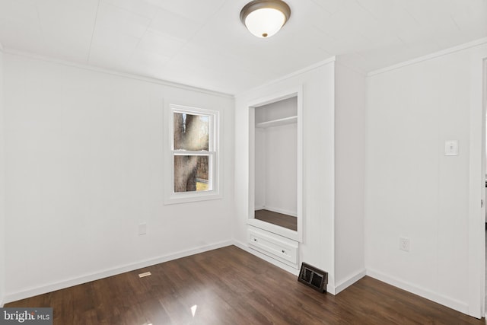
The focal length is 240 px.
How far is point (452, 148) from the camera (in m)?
2.23
